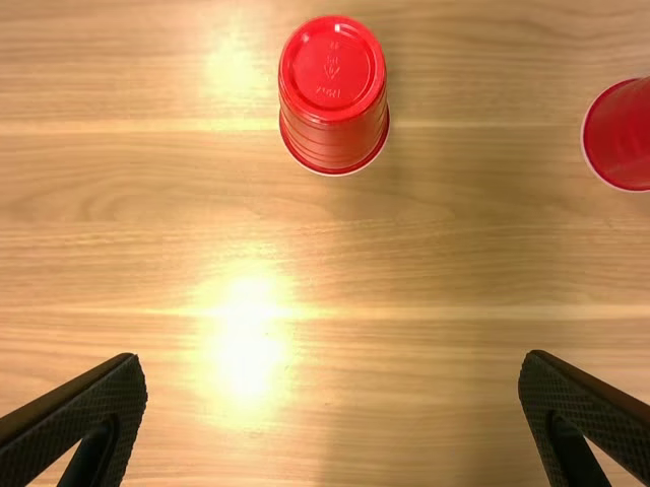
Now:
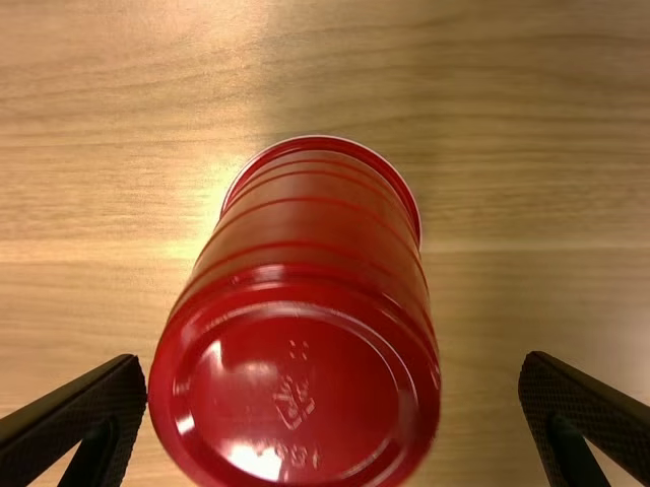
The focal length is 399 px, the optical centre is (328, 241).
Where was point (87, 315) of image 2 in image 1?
[195, 165]
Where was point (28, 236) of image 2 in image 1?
[173, 115]
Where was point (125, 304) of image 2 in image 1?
[219, 158]
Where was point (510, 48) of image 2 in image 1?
[428, 23]
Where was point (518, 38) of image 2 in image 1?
[431, 18]
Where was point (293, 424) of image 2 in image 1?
[333, 72]
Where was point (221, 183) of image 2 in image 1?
hidden
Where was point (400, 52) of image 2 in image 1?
[376, 24]
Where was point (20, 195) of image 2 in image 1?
[175, 91]
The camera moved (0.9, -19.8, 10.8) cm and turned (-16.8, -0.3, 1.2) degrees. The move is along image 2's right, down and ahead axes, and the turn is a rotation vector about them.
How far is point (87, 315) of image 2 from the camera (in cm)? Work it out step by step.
Same point in image 1: (195, 165)
Lens distortion: small
With the camera's turn undone = (195, 165) rotated by (16.8, 0.3, -1.2) degrees = (180, 36)
Shift in y = 36 - 315 = -279 px
Pixels from centre = 36 - 241 = -205 px
Depth = (focal length · move down - pixels from centre · move ahead) / shift = (399 · (-19.8) - (-205) · 10.8) / (-279) = (-7900.2 - (-2214)) / (-279) = -5686.2 / (-279) = 20.4 cm
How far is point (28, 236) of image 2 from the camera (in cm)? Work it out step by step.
Same point in image 1: (173, 115)
Lens distortion: small
With the camera's turn undone = (173, 115) rotated by (16.8, 0.3, -1.2) degrees = (148, -27)
Shift in y = -27 - 236 = -263 px
Pixels from centre = -27 - 241 = -268 px
Depth = (focal length · move down - pixels from centre · move ahead) / shift = (399 · (-19.8) - (-268) · 10.8) / (-263) = (-7900.2 - (-2894.4)) / (-263) = -5005.8 / (-263) = 19.0 cm
